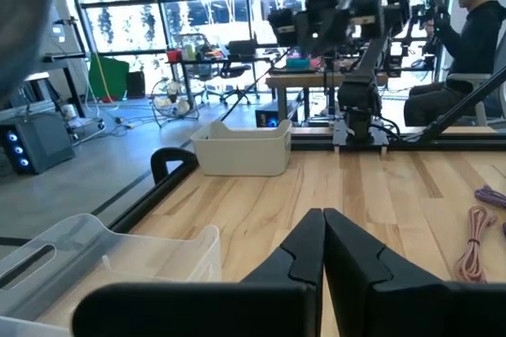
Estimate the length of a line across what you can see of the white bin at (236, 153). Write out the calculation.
Actual span ≈ 19.0 cm
Opposite edges: (194, 148), (290, 148)
Span in pixels = 290 − 194 = 96 px
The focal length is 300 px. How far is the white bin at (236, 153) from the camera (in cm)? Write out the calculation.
Depth = focal length × actual span ÷ span in pixels = 300 × 19.0 ÷ 96 = 59.4 cm
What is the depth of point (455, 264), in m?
0.371
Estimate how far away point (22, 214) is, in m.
2.097
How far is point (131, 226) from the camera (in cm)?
47.1
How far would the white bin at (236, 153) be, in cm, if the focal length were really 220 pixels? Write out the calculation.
Depth = focal length × actual span ÷ span in pixels = 220 × 19.0 ÷ 96 = 43.5 cm
